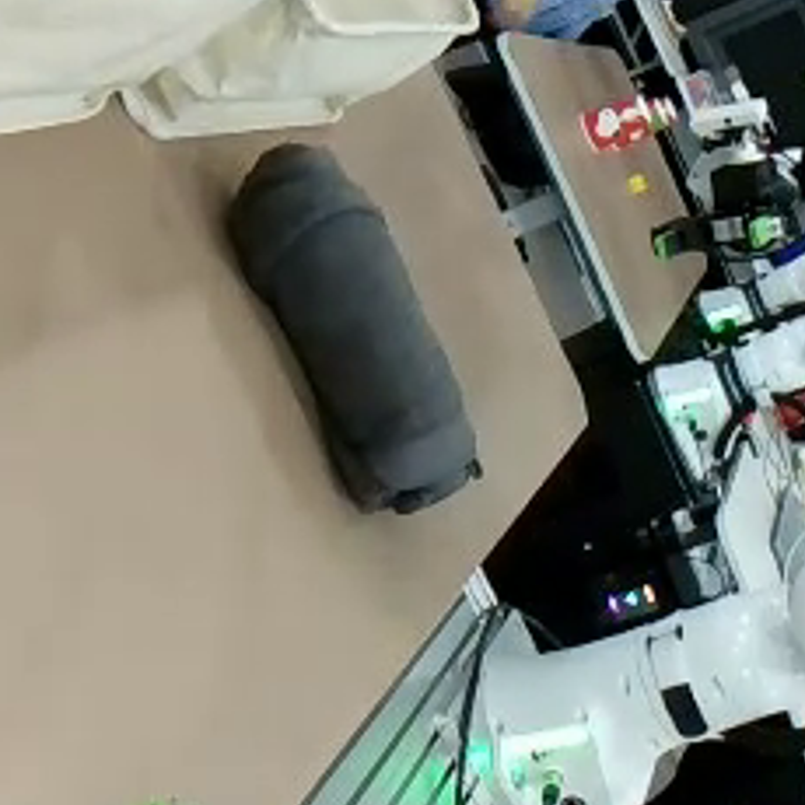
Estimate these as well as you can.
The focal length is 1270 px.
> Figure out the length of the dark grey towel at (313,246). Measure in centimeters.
21.4
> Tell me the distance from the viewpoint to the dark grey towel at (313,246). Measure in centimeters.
65.6
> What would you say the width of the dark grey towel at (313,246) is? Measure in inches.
2.8
